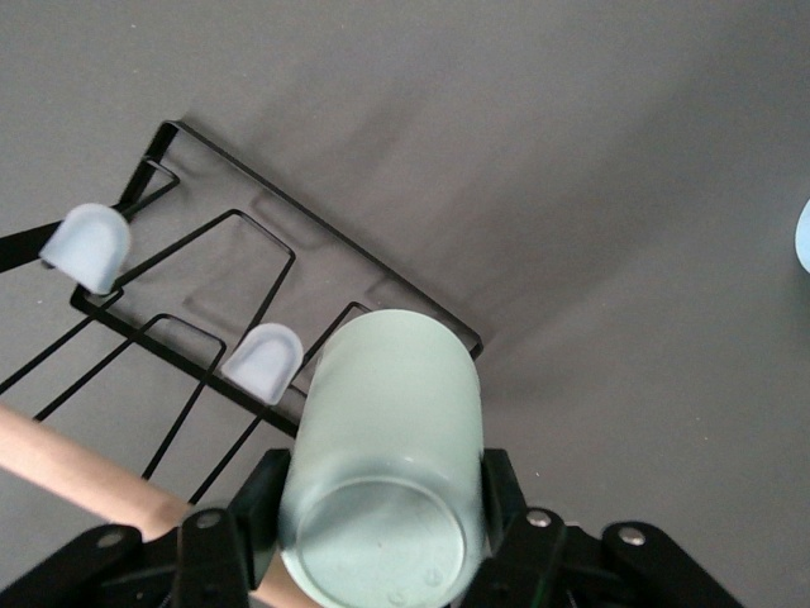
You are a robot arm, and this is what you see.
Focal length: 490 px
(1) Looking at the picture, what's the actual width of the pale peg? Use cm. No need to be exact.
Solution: Approximately 2 cm.
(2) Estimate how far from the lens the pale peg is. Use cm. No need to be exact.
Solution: Somewhere near 15 cm.
